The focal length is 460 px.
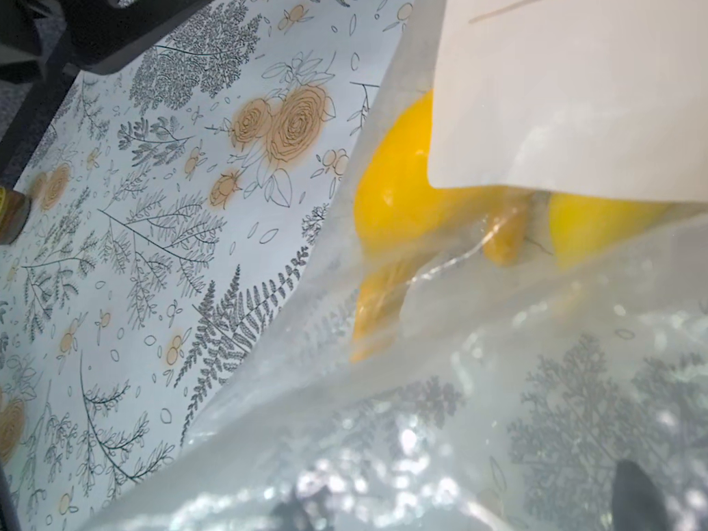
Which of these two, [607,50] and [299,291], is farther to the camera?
[299,291]

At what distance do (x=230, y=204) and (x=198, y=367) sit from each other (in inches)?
3.15

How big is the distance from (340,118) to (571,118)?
0.157 meters

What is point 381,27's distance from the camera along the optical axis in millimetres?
232

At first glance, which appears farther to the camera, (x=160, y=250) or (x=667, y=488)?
(x=160, y=250)

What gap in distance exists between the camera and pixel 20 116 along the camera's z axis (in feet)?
1.781

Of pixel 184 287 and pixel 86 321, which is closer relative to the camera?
pixel 184 287

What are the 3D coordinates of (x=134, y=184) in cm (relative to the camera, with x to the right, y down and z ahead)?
(-14.4, -5.4, 35.7)

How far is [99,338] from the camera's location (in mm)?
322

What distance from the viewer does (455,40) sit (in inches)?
4.66

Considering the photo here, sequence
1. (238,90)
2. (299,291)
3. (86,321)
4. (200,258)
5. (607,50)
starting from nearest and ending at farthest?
(607,50), (299,291), (200,258), (238,90), (86,321)

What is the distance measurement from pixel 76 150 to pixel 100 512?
29.0cm

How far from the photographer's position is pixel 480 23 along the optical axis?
0.363 ft

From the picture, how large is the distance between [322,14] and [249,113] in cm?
7.0

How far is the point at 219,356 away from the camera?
24.2cm

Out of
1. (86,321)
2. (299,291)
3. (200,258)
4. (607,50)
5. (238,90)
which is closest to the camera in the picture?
(607,50)

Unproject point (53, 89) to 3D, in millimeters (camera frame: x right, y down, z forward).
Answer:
(-296, -171, 546)

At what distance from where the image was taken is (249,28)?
32.0cm

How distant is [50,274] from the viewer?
397 millimetres

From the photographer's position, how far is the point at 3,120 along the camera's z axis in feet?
1.767

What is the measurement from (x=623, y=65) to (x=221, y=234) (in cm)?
22.7

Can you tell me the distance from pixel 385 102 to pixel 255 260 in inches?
3.79

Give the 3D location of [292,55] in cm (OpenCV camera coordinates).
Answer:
(-3.4, -11.5, 27.8)
